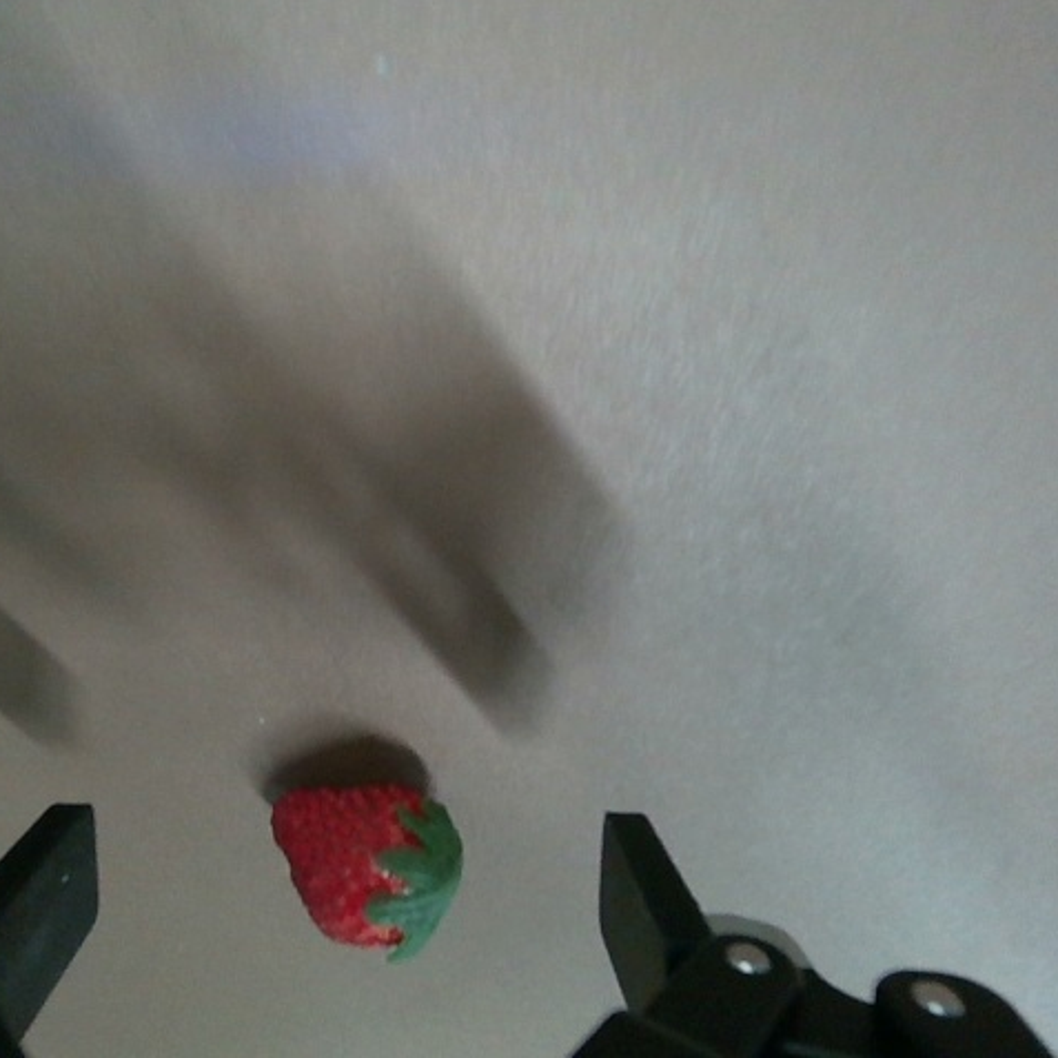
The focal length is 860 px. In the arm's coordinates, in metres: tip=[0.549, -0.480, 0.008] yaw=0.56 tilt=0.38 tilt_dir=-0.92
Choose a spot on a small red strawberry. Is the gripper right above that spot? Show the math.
Small red strawberry: pixel (375, 848)
Where the gripper would land: (350, 860)
Error right in the picture ≈ 0.005 m
Error up in the picture ≈ 0.003 m
Picture right, in the arm's axes = (cos(yaw), sin(yaw)) = (cos(0.56), sin(0.56)) = (0.847, 0.531)
Picture up, in the arm's axes = (-sin(yaw), cos(yaw)) = (-0.531, 0.847)
Move = error right × picture right + error up × picture up = 0.005 × (0.847, 0.531) + 0.003 × (-0.531, 0.847) = (0.003, 0.005) m
Goal = tip + move = (0.549, -0.480) + (0.003, 0.005) = (0.552, -0.475) m
Length of the move = √(0.003² + 0.005²) = 0.006 m
Lined up (within 0.02 m)? 0.006 < 0.02, so yes
